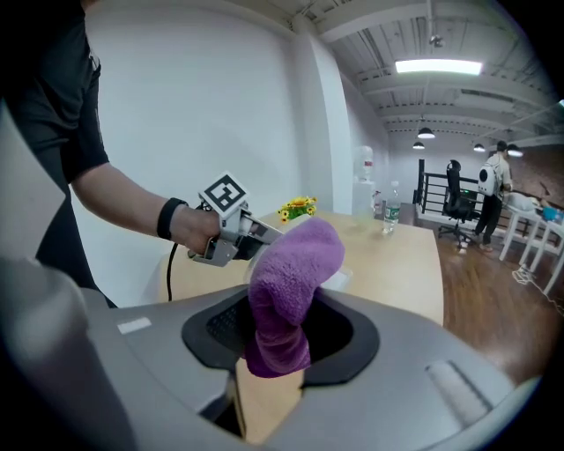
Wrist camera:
Q1. Is point (259, 176) located more distant from the camera compared to the purple cloth at pixel (286, 290)? Answer yes or no.
A1. yes

Q2. Point (292, 205) — depth? Give it in centimetres. Just the number.
A2. 59.6

Q3. Seen from the camera, which is farther off, point (212, 145) or point (388, 230)?
A3. point (212, 145)

Q4. What's the length of the vector from point (212, 145) to the purple cloth at pixel (286, 290)? Give it in centimetres. Just the number.
A4. 88.0

Q5. Between point (276, 100) and point (373, 279), how far is it? Give it in centimetres. Just the number.
A5. 132.1

Q6. how far away is point (276, 100) from the camera in this shot
Give it in centimetres. Just the number.
A6. 87.0

Q7. Need depth of point (373, 279) from the camera. Give it in centimetres. Just the number.
A7. 31.6

